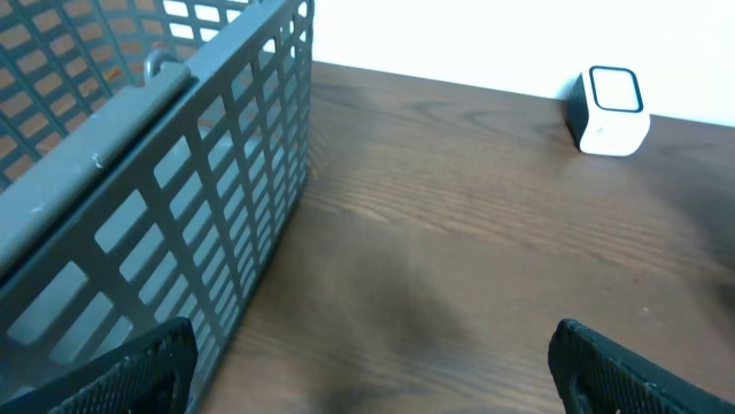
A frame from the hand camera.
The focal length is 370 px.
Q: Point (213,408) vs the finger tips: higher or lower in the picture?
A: Lower.
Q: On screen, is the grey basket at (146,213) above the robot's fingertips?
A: Yes.
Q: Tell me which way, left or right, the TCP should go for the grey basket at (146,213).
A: Left.
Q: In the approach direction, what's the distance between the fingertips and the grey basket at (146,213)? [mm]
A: About 69 millimeters.
